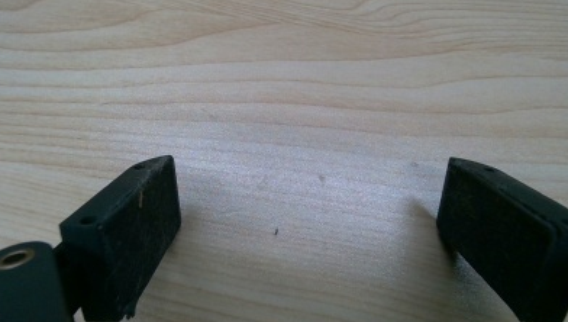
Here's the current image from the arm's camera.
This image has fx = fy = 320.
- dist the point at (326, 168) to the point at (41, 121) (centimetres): 11
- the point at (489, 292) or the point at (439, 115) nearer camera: point at (489, 292)
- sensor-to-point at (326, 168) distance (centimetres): 11
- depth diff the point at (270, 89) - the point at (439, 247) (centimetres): 3
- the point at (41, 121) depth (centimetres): 12
